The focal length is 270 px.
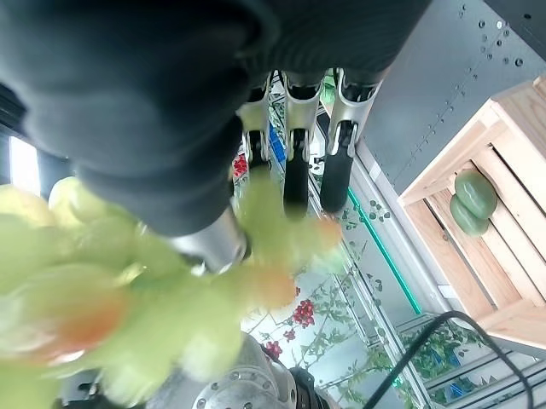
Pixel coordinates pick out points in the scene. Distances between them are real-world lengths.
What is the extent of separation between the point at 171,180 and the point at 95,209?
70 mm

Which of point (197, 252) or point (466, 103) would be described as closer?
point (197, 252)

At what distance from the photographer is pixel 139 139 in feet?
0.200

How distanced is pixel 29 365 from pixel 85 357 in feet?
0.067

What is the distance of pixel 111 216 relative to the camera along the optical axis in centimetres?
12.1

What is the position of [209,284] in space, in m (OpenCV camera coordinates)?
(-0.023, 0.029, 0.122)

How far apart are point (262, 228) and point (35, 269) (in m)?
0.098

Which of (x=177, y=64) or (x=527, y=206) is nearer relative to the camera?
(x=177, y=64)

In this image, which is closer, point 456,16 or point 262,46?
point 262,46

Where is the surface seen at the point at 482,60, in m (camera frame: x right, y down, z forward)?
(0.346, -0.249, 0.419)

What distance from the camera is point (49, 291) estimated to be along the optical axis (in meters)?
0.110

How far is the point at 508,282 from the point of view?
55.3cm

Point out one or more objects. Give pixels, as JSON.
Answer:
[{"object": "green fruit", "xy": [473, 200]}]

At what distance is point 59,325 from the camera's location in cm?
11.0

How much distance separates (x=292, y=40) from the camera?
0.242 feet

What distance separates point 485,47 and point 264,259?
515 millimetres

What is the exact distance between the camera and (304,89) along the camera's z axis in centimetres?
12.7

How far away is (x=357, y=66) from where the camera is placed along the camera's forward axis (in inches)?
3.47
